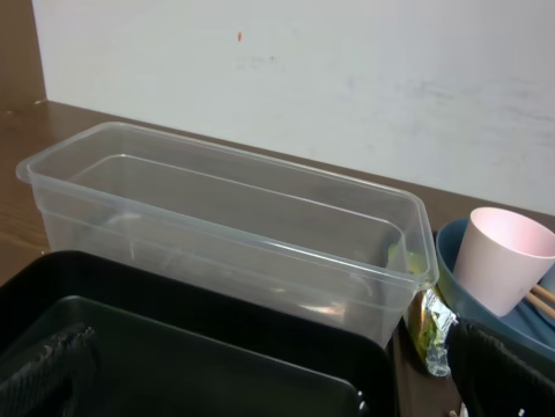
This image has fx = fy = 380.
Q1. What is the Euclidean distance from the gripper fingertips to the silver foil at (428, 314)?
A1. ~21.0 cm

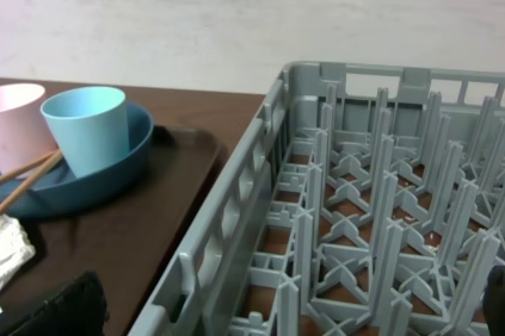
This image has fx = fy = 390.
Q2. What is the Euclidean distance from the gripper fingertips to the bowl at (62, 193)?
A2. ~31.1 cm

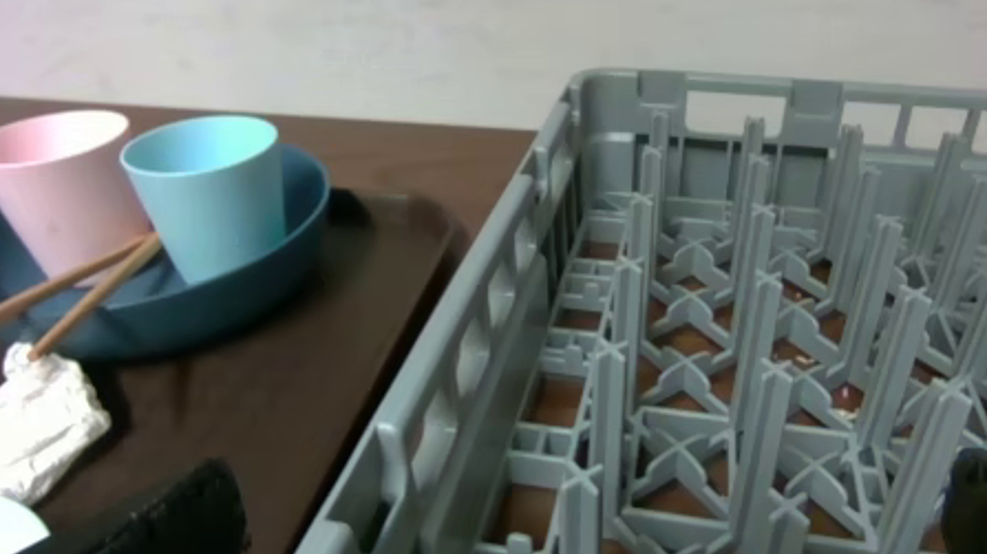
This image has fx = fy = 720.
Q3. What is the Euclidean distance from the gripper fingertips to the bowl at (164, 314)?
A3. ~31.1 cm

